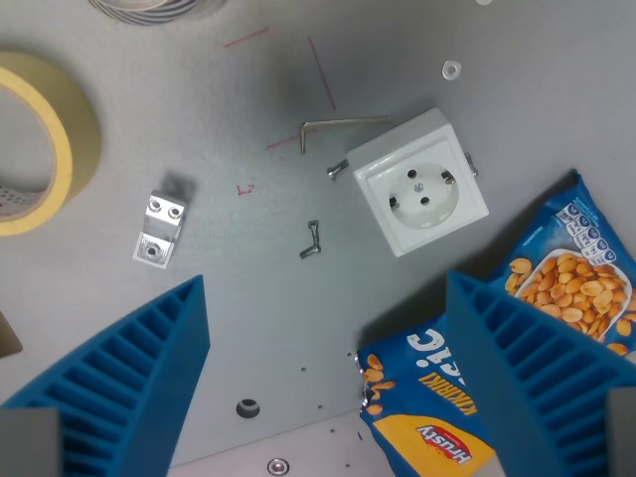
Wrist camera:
[request] Would it be false to say the small metal bracket at pixel (160, 230) is to the left of the bent hex key at pixel (338, 121) from the camera's view?
[reply] no
[request] If a pointer landed on the bent hex key at pixel (338, 121) when it was meant for the small washer at pixel (451, 70), which direction would correct it, left or right?
[reply] right
[request] If something struck the white wall socket at pixel (419, 182) on its right as seen in the photo, would the white wall socket at pixel (419, 182) move toward the edge or the middle of the frame?
[reply] the middle
[request] To touch the small washer at pixel (451, 70) and then the small metal bracket at pixel (160, 230), should the gripper travel to the left or right?
[reply] left
[request] Swinging the camera to the right, is the white wall socket at pixel (419, 182) lost from view earlier or later than the middle of the current shot?
[reply] later
